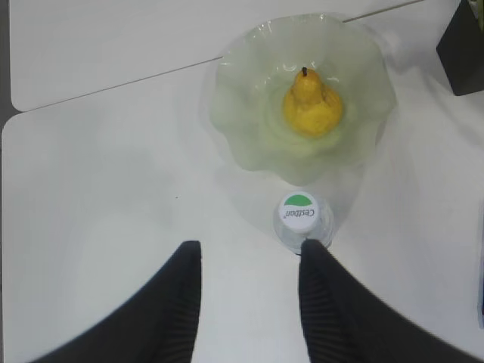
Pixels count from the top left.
Going to the pear and then back again, does the gripper move rightward first, in the camera's view?
(1) yes (2) no
-> 1
If the gripper swept sideways toward the pear, which of its sides, left or right, would the gripper reach last, as seen from the camera?
(1) right (2) left
-> 1
